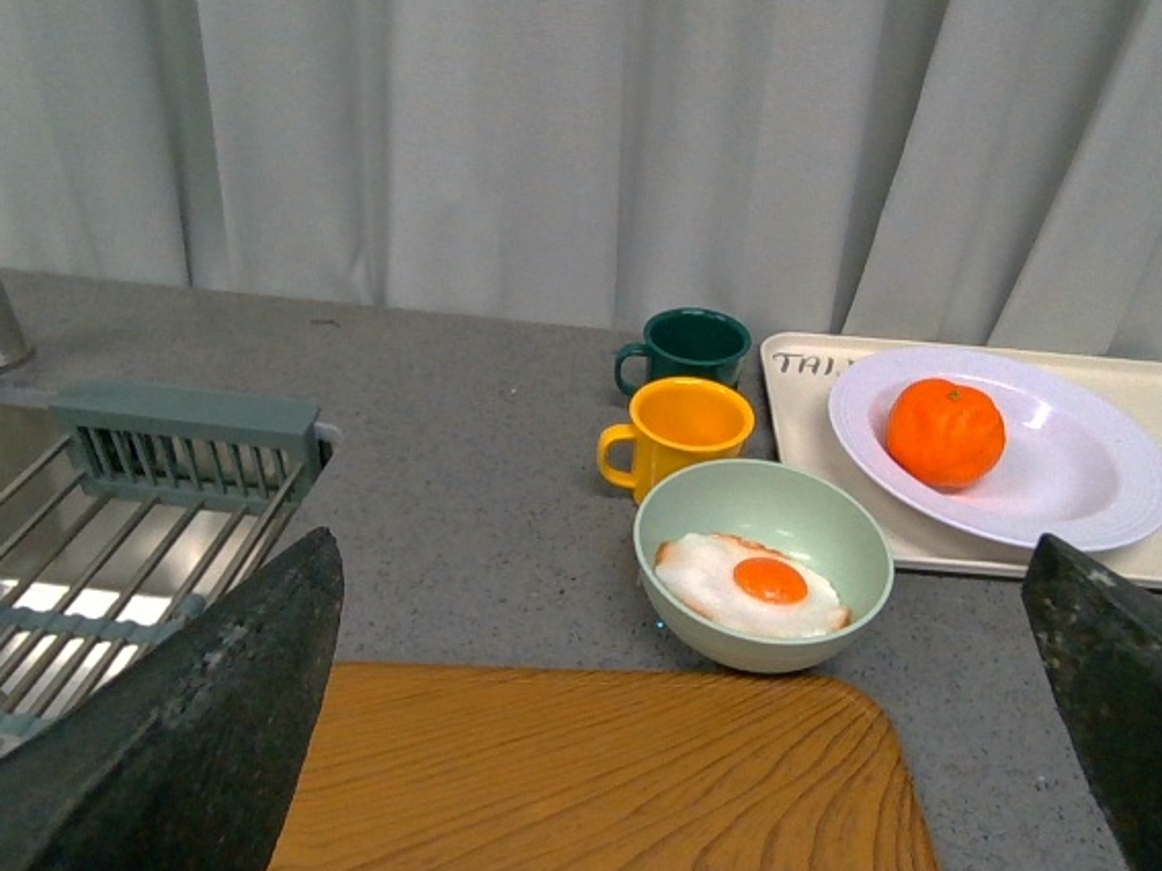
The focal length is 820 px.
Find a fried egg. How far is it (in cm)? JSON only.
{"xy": [740, 583], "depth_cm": 43.8}
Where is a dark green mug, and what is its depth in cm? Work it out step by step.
Pixel: (714, 335)
Edges: (617, 354), (750, 343)
Size in the image = √((750 - 617)² + (354 - 343)²) = 133 px
Actual size ≈ 9.5 cm
Depth = focal length · actual size / size in the image = 820 · 9.5 / 133 = 58.6 cm
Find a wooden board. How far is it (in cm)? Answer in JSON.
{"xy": [445, 775], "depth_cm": 35.1}
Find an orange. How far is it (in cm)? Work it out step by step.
Pixel: (945, 437)
Edges: (895, 408), (999, 460)
Size in the image = √((999 - 895)² + (460 - 408)²) = 116 px
Actual size ≈ 7.3 cm
Depth = focal length · actual size / size in the image = 820 · 7.3 / 116 = 51.6 cm
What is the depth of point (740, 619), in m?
0.415
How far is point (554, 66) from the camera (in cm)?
60.2
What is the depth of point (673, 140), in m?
0.635
